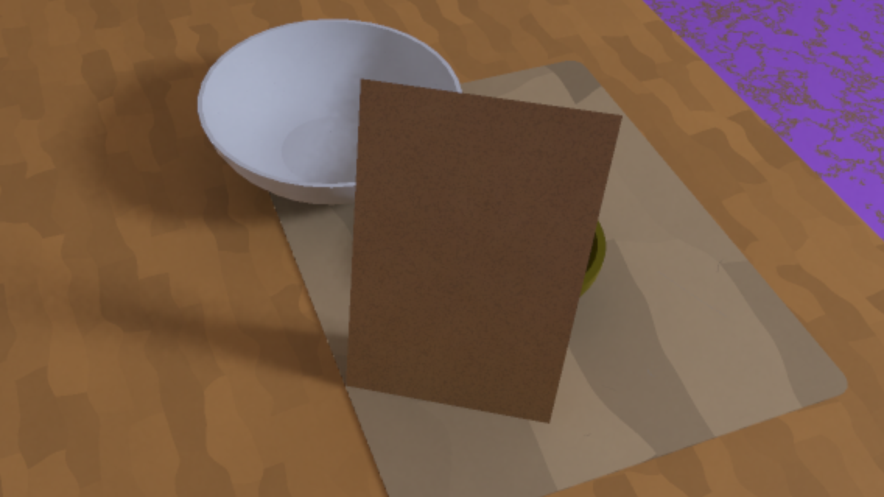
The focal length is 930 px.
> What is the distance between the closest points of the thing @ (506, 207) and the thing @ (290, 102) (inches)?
3 inches
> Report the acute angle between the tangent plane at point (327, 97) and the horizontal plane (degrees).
32 deg
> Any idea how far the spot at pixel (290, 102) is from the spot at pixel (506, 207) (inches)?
11 inches
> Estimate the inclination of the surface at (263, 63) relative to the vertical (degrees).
29 deg
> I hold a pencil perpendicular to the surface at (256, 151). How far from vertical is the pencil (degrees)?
33 deg
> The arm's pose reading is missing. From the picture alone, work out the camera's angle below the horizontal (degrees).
48 deg
